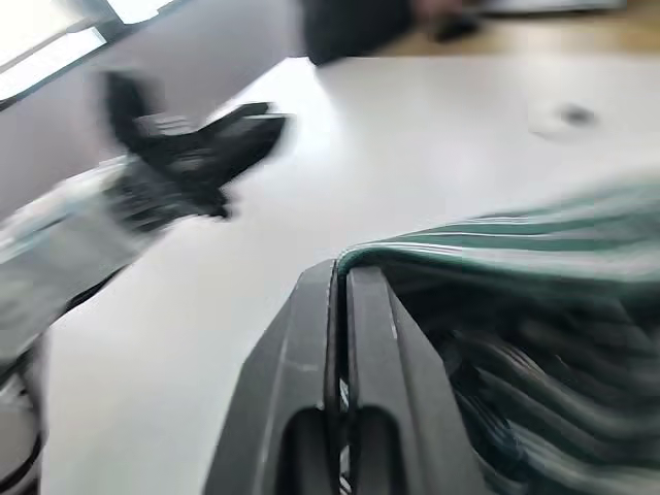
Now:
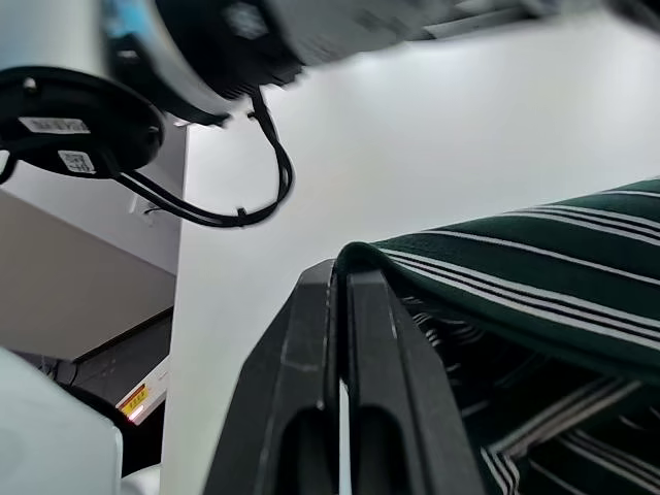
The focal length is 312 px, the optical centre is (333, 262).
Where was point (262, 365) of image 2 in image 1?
on the gripper
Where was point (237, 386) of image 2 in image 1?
on the gripper
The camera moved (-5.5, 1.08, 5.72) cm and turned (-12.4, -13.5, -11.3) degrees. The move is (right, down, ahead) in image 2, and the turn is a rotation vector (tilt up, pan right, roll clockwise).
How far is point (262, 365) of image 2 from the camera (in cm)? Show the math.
Match in image 1: it moves with the camera, so can't triangulate
Depth by eye ~ 5.9 cm
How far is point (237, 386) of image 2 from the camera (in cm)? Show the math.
Match in image 1: it moves with the camera, so can't triangulate
Depth by eye ~ 5.8 cm
